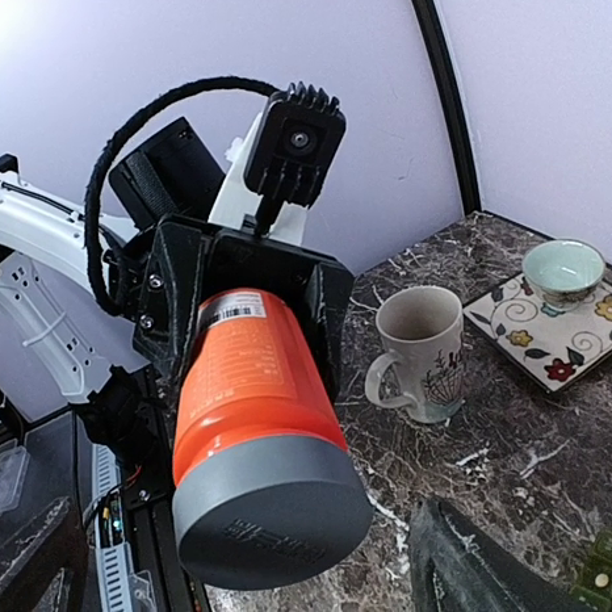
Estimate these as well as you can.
Horizontally, the white patterned mug is offset from the gripper to the right.
Seen from the wrist camera, the grey lid at pixel (275, 507) is offset from the fingertips by 0.6 centimetres right.
The approach-axis offset between the TCP and the white patterned mug is 35.6 centimetres.
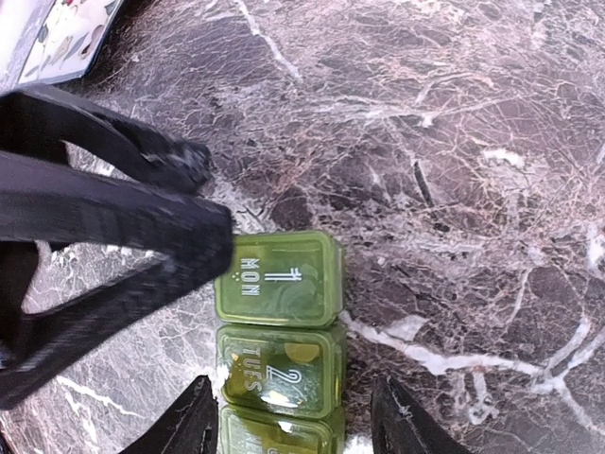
Seen from the wrist camera, the green weekly pill organizer at pixel (282, 281) is offset from the fingertips by 0.4 centimetres left.
The approach-axis offset between the TCP and the green weekly pill organizer at pixel (282, 281) is 1.5 centimetres.
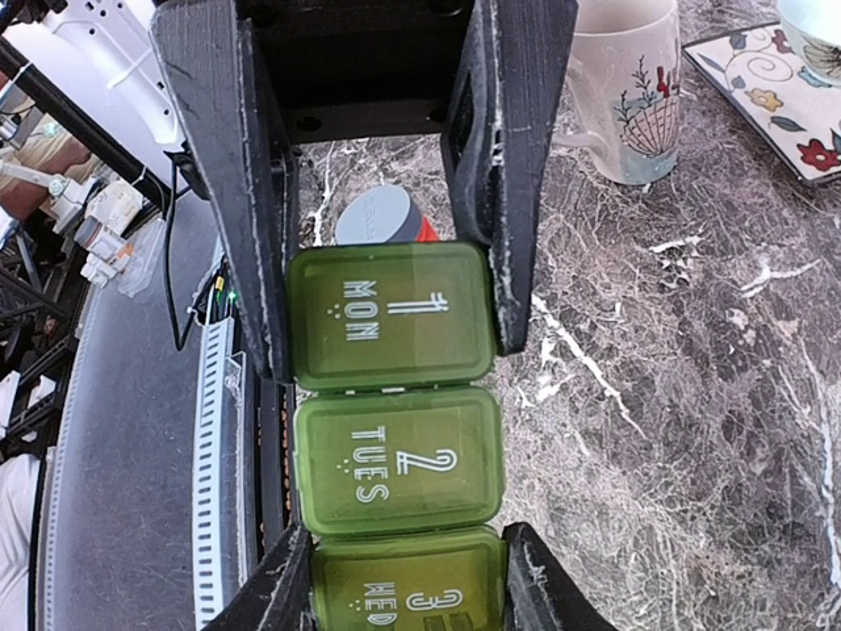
Seen from the wrist camera, the cup at pixel (623, 75) is offset from the fingertips by 12.9 centimetres right.
The approach-axis offset between the TCP and the grey cap at pixel (384, 216) is 19.1 centimetres.
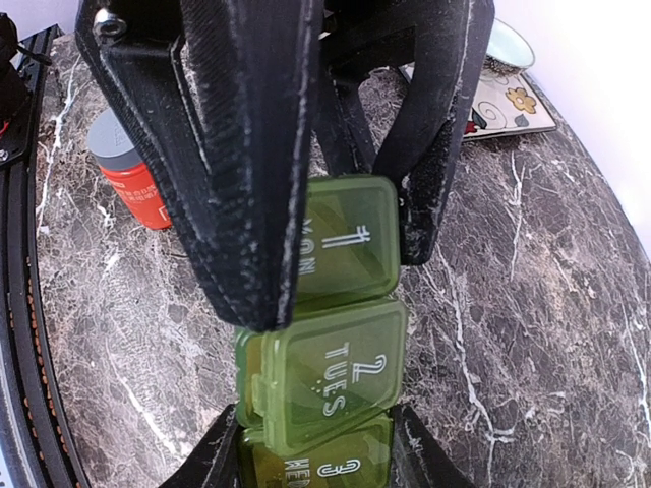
Seen from the wrist camera, the grey cap is offset from the fingertips by 13.1 centimetres left.
The approach-axis offset between the TCP and the grey cap is 13.7 centimetres.
